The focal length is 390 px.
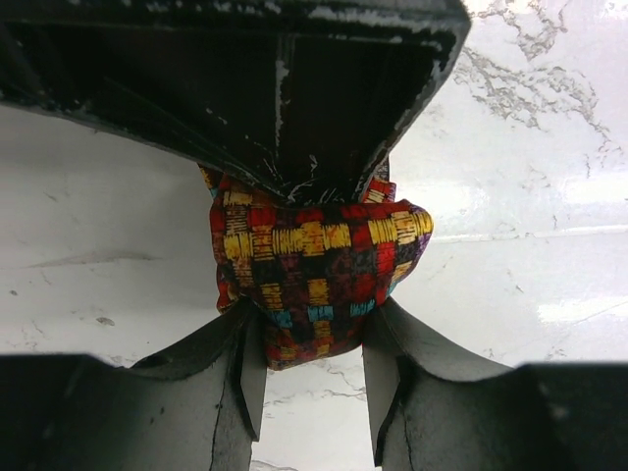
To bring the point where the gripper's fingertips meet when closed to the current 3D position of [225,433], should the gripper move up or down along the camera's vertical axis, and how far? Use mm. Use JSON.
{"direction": "down", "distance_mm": 18}

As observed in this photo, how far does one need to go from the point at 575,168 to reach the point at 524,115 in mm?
35

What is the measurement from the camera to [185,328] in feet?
0.569

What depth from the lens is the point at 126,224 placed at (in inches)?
6.02

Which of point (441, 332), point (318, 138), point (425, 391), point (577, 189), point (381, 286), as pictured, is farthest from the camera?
point (441, 332)

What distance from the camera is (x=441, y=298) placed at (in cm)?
18.1

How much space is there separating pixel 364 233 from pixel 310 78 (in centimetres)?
4.5

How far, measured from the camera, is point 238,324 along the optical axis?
0.095 metres

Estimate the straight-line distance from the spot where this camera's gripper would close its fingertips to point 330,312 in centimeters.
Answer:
3.9

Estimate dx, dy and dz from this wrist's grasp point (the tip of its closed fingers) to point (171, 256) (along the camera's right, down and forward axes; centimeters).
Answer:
(-6.0, -1.1, 1.1)

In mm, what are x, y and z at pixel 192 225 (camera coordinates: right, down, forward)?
(-51, -5, 156)

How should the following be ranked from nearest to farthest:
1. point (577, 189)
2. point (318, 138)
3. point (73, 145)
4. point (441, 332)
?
point (318, 138), point (73, 145), point (577, 189), point (441, 332)

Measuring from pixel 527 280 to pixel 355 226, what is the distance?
0.124m

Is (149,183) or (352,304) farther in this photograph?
(149,183)

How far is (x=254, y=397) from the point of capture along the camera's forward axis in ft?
0.336

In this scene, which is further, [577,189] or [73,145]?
[577,189]

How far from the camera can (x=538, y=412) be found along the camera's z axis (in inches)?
1.29

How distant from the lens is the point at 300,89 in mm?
68

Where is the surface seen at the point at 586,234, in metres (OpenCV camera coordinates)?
(0.123, -0.001, 0.176)

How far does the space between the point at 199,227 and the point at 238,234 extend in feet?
0.210

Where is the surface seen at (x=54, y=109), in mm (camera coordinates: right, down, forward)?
(-43, -21, 62)

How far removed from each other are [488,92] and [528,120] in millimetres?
21

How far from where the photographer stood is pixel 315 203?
10.4cm

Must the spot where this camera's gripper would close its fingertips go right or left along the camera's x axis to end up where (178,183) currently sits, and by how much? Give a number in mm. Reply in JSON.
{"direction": "left", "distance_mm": 53}

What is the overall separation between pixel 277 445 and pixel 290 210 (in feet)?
0.521

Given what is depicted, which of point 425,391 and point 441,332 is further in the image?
point 441,332

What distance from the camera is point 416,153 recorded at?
15.4 cm
